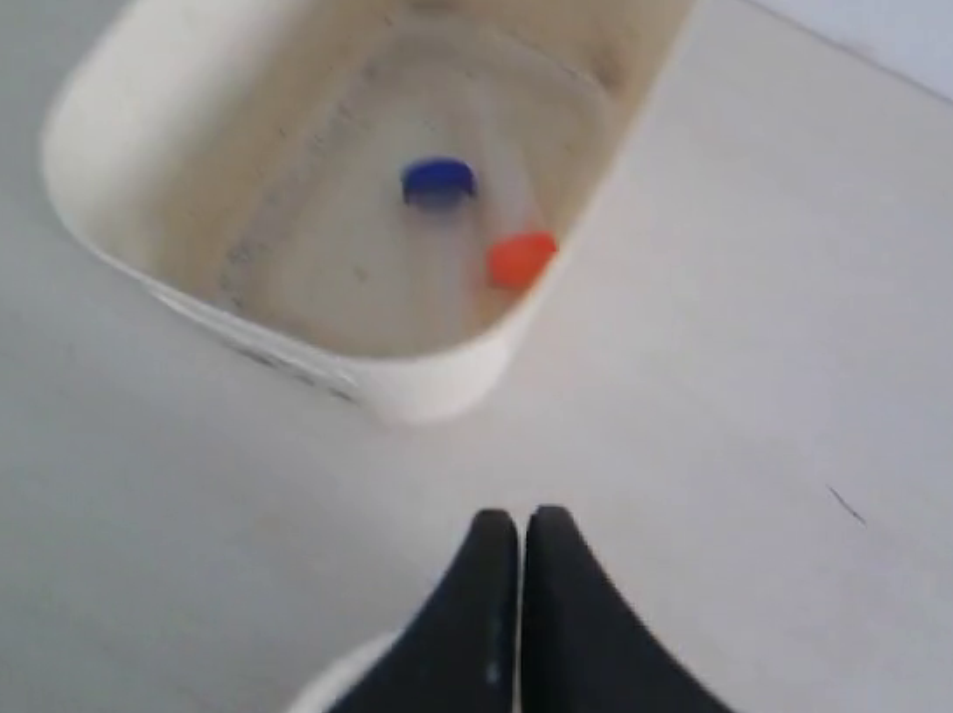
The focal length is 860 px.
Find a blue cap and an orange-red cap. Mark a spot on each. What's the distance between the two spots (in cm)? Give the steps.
Blue cap: at (439, 179), depth ≈ 43.2 cm
Orange-red cap: at (518, 256), depth ≈ 40.5 cm
Difference in the image plane ≈ 5.7 cm
Depth difference = 43.2 − 40.5 = 2.7 cm
Distance = √(difference in the image plane² + depth difference²) = √(5.7² + 2.7²) = 6.3 cm
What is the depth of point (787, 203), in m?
0.455
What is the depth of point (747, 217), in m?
0.450
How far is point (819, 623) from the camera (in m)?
0.383
